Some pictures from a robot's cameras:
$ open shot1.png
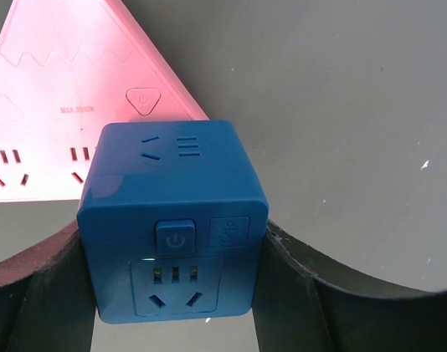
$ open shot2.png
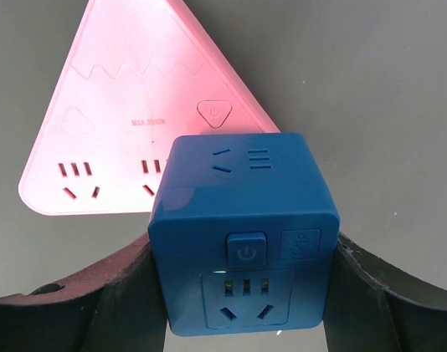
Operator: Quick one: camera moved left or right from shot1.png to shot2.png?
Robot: Left.
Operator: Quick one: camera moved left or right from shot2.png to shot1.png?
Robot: Right.
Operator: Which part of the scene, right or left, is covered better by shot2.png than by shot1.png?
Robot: Left.
